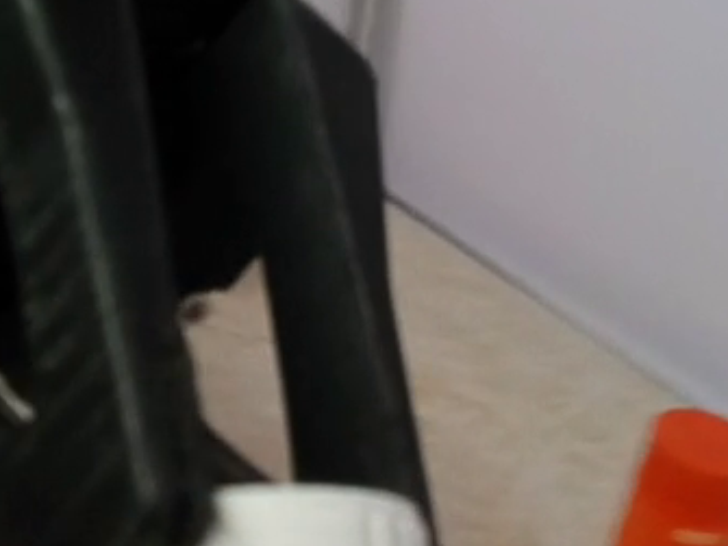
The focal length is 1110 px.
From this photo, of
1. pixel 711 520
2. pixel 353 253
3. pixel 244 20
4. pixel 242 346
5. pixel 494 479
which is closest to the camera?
pixel 353 253

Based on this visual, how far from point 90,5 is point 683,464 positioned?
1.310 feet

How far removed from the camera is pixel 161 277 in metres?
0.086

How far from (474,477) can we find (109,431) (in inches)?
21.26

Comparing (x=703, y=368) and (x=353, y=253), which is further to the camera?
(x=703, y=368)

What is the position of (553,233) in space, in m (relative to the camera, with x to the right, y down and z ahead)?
(0.145, -0.030, 0.852)

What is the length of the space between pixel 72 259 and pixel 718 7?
0.686m

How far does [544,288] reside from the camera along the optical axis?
86.8 centimetres

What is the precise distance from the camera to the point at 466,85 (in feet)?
2.978

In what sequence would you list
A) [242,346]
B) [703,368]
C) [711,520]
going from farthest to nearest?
[703,368] > [242,346] > [711,520]

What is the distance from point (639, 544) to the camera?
1.548 ft

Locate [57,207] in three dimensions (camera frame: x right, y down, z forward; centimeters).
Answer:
(-2.4, -0.5, 8.5)

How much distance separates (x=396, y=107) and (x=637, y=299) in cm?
30.5

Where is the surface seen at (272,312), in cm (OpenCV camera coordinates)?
(-1.0, 0.4, 12.0)

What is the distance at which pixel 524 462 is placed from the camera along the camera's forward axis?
62.4 cm

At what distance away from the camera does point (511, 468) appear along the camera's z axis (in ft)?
2.023

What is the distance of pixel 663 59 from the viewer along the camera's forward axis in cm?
74.2

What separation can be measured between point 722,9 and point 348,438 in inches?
25.96

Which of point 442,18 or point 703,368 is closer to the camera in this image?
point 703,368

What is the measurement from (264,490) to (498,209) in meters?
0.827

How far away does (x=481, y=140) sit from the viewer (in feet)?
2.964

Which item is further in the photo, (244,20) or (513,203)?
(513,203)

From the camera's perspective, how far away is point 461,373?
0.702m
